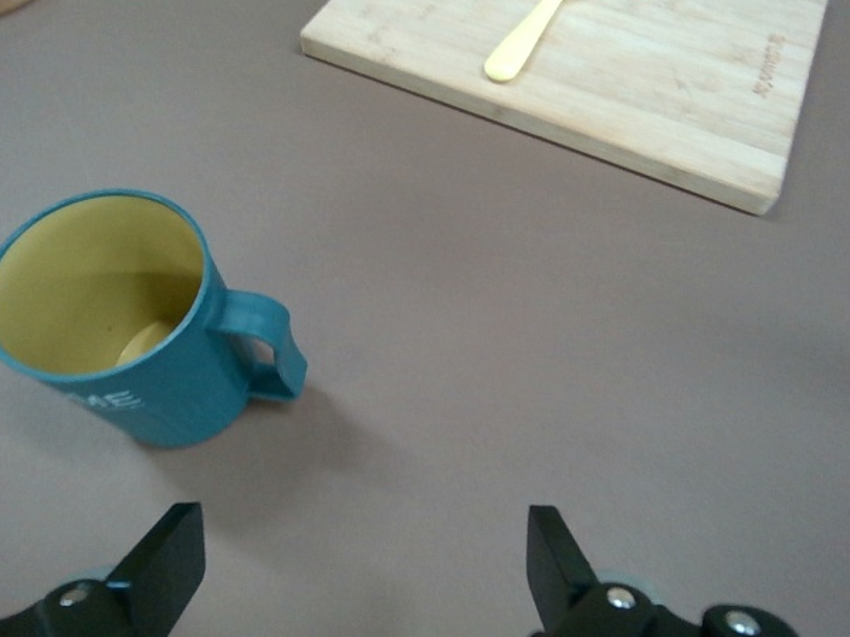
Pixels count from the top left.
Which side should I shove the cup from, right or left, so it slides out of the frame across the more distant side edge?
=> left
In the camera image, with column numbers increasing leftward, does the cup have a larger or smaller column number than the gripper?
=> larger
